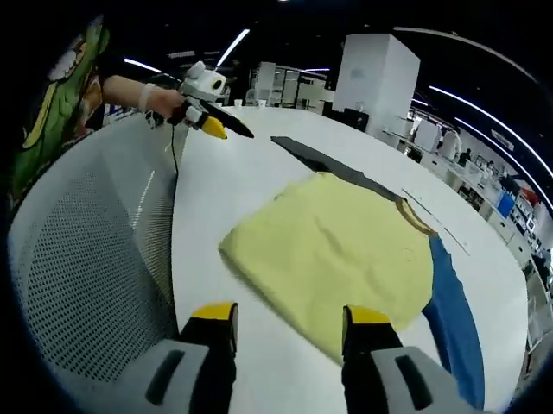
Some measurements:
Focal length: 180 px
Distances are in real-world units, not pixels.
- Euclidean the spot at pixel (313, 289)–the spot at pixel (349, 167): 39 cm
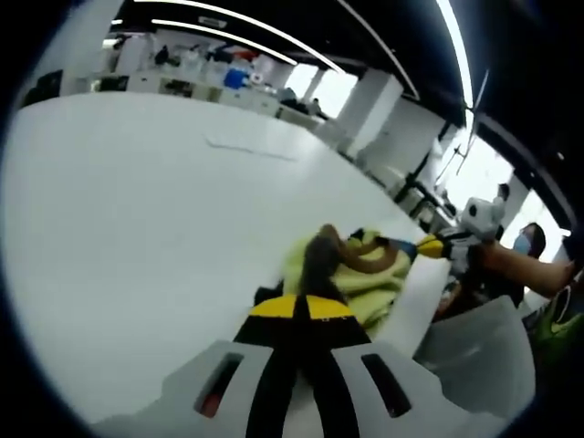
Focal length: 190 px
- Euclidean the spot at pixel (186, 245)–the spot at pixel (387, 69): 474 cm
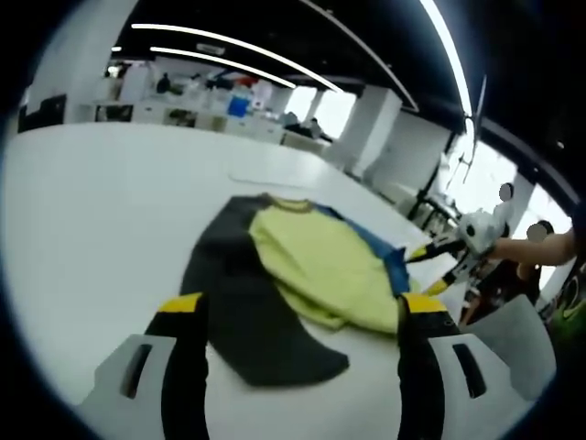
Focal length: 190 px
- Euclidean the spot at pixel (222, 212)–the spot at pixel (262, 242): 10 cm
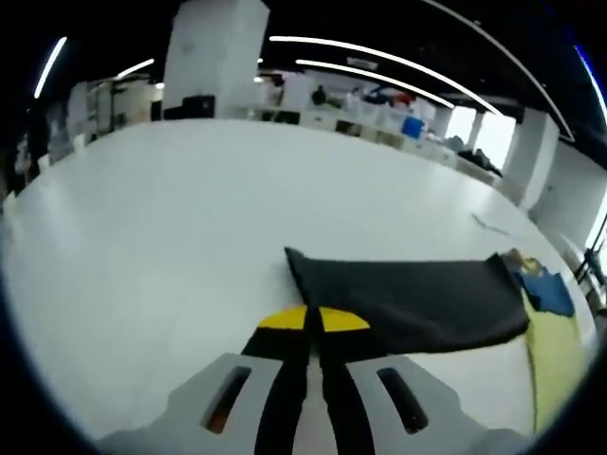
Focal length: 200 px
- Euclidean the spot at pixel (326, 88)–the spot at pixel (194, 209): 648 cm
